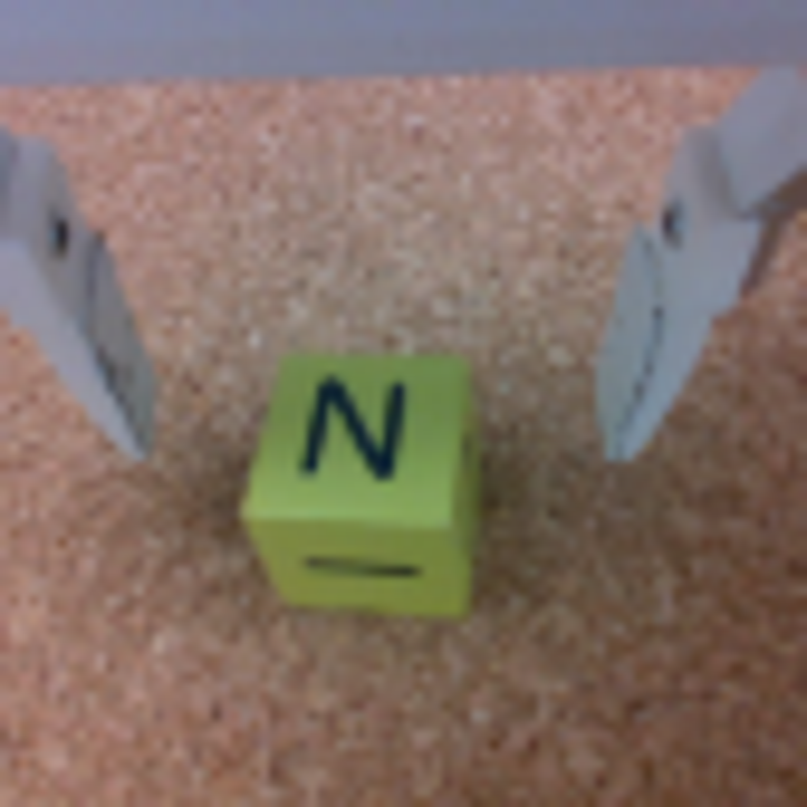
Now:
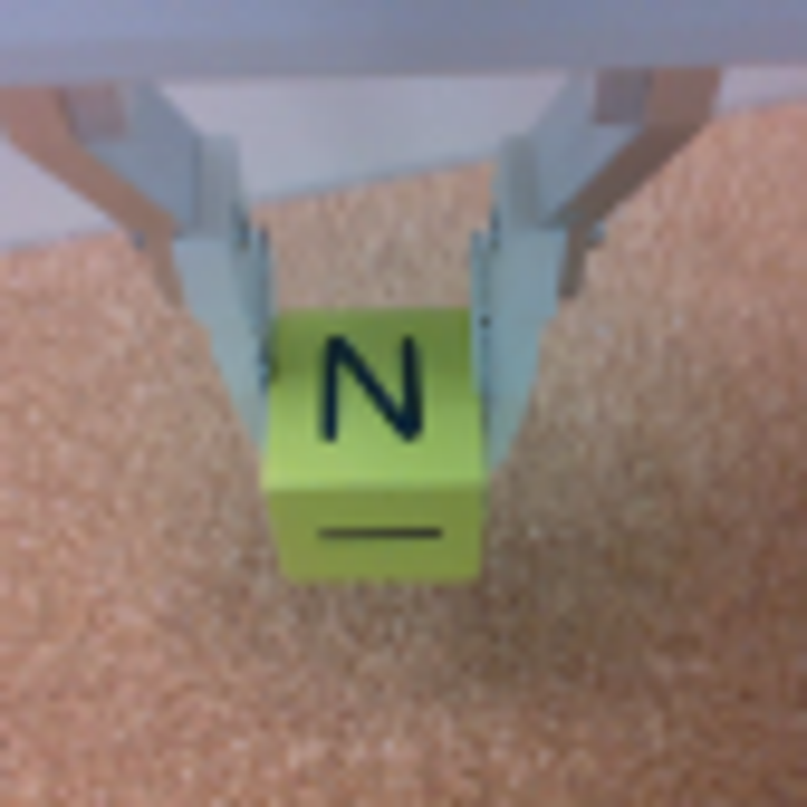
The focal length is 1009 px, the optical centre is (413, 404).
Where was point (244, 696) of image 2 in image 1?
[174, 488]
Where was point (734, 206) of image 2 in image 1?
out of view
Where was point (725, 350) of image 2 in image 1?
out of view
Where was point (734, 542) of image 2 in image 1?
out of view
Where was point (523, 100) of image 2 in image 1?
out of view
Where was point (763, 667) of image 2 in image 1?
out of view
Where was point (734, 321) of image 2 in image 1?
out of view
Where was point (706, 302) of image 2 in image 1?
out of view
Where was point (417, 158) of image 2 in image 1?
out of view
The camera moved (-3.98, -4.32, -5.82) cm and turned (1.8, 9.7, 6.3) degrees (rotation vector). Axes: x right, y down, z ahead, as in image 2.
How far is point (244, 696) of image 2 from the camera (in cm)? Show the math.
Same point in image 1: (174, 488)
Lens distortion: small
With the camera's turn undone = (174, 488) rotated by (-1.8, -9.7, -6.3) degrees = (-3, 563)
Shift in x = -3 - 244 = -247 px
Pixels from centre = -3 - 413 = -416 px
Depth = (focal length × move right - pixels from centre × move ahead) / shift = (1009 × (-3.98) - (-416) × (-5.82)) / (-247) = (-4015.82 - 2421.12) / (-247) = -6436.94 / (-247) = 26.1 cm
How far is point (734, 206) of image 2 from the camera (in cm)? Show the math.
Same point in image 1: out of view, so can't triangulate
Depth ≈ 35.1 cm
